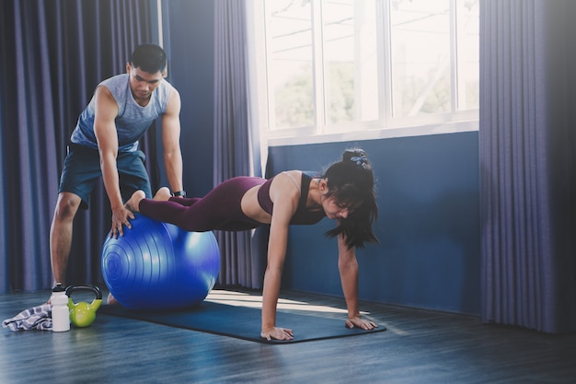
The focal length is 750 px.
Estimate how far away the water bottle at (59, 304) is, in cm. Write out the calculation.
Opposite edges: (57, 282), (61, 332)
Real size ≈ 22.9 cm
Size in pixels = √((61 − 57)² + (332 − 282)²) = 50 px
Distance = focal length × real size / size in pixels = 750 × 22.9 / 50 = 343.5 cm
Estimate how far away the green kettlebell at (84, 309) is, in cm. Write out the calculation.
Opposite edges: (84, 285), (84, 327)
Real size ≈ 20.0 cm
Size in pixels = 327 − 285 = 42 px
Distance = focal length × real size / size in pixels = 750 × 20.0 / 42 = 357.1 cm
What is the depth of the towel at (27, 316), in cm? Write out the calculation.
Opposite edges: (2, 322), (52, 321)
Real size ≈ 23.9 cm
Size in pixels = √((52 − 2)² + (322 − 321)²) = 50 px
Distance = focal length × real size / size in pixels = 750 × 23.9 / 50 = 358.5 cm
